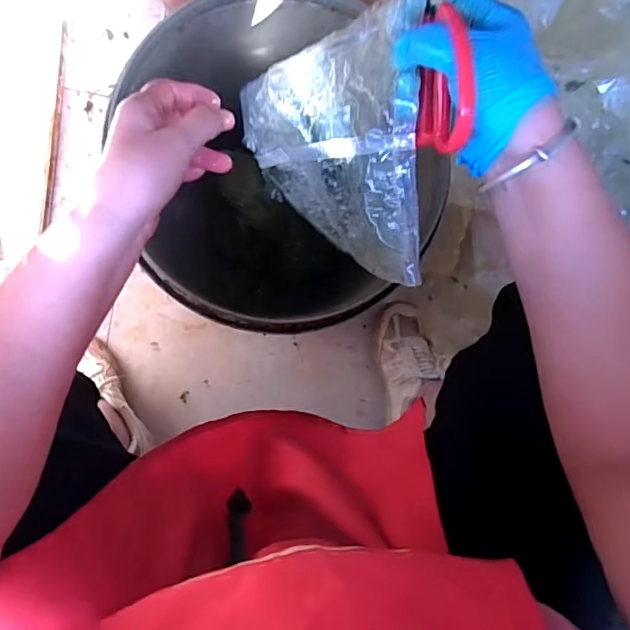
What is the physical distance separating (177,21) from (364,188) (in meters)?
0.25

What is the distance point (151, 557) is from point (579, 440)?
12.08 inches

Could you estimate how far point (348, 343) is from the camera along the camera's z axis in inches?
33.29

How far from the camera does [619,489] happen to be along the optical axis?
0.983 feet

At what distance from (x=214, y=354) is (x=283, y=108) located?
48.0cm

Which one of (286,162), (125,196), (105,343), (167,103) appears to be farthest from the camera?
(105,343)

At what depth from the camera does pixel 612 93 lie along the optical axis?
1.857 feet

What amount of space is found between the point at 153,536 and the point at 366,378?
50.9 centimetres

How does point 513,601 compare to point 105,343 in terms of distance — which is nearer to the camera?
point 513,601

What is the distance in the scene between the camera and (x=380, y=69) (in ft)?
1.15

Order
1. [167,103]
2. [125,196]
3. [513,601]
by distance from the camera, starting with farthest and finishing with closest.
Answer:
[167,103] > [125,196] > [513,601]

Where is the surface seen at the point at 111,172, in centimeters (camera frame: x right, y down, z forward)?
(-11.9, -8.3, 28.6)

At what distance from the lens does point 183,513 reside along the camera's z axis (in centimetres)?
41.4

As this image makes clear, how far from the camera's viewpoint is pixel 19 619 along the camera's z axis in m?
0.30

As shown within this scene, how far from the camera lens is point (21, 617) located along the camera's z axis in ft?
0.98

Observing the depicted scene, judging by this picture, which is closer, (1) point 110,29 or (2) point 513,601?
(2) point 513,601

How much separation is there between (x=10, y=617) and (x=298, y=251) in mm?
552

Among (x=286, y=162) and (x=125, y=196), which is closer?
(x=125, y=196)

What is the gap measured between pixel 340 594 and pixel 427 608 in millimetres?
40

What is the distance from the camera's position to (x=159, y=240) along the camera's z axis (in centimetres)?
70.7

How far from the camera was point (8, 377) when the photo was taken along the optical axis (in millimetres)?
250

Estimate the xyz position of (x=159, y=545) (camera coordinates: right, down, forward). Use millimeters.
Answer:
(-122, 180, 381)

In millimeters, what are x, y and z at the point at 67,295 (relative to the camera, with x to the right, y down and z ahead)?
(-139, -11, 270)
